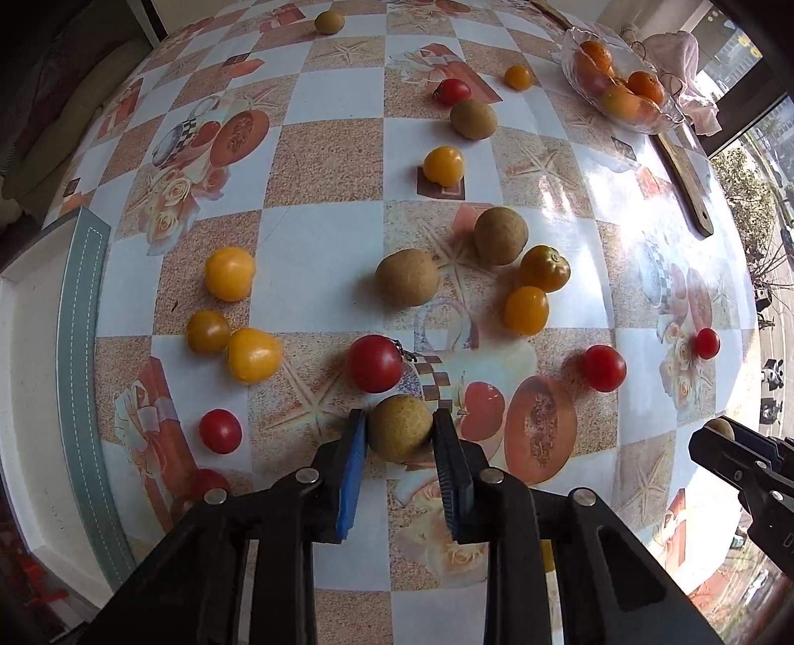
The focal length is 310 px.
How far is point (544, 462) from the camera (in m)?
0.130
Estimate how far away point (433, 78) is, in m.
0.159
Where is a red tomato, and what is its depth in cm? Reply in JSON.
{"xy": [605, 366], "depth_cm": 12.0}
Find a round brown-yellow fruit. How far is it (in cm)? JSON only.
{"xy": [401, 421], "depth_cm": 10.9}
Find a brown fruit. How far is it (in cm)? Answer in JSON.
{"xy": [406, 276], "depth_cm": 11.7}
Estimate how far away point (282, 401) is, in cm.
12.9
